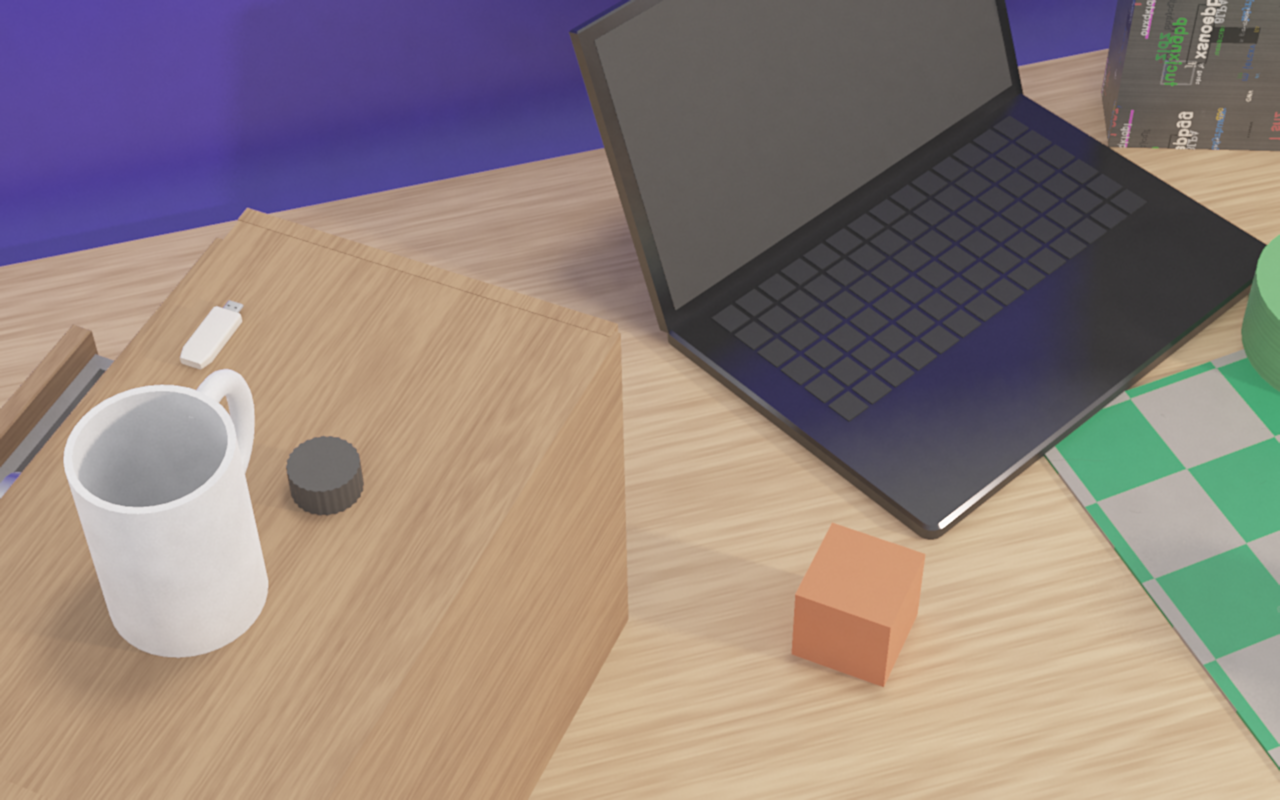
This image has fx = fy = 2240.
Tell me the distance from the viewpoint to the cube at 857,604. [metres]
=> 1.12
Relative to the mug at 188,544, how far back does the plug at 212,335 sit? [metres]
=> 0.16
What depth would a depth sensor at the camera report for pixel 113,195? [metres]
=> 1.40
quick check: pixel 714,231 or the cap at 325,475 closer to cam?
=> cap at 325,475
